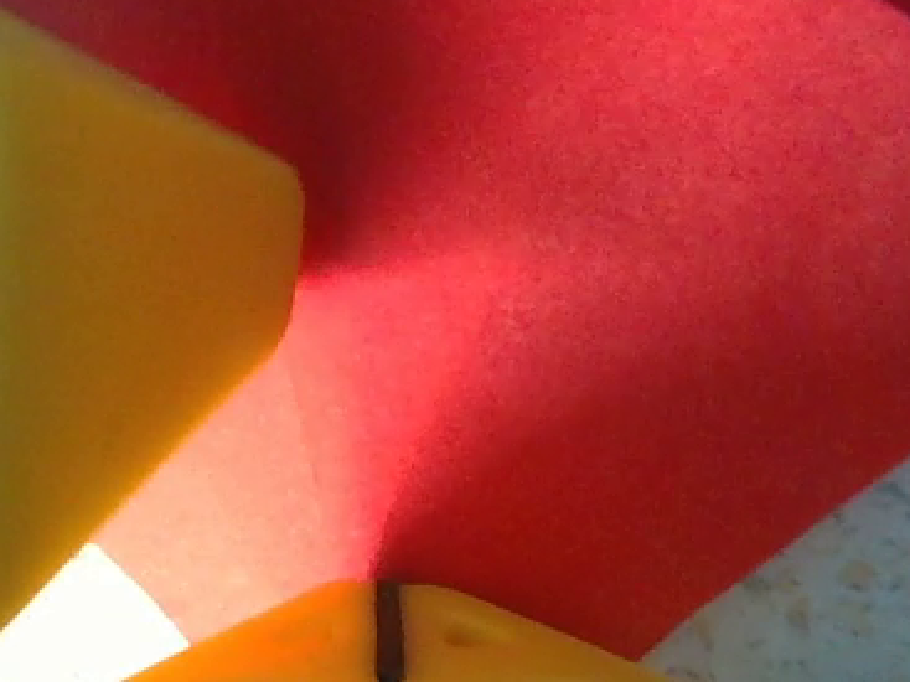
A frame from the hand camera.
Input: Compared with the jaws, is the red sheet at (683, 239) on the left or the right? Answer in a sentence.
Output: With respect to the fingers, the red sheet at (683, 239) is located on the right.
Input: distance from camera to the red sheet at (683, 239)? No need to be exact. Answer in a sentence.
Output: The red sheet at (683, 239) is at a depth of 7 cm.
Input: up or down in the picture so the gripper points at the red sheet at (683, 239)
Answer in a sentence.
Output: From the wrist cam's viewpoint, getting the tool on the red sheet at (683, 239) means going up.
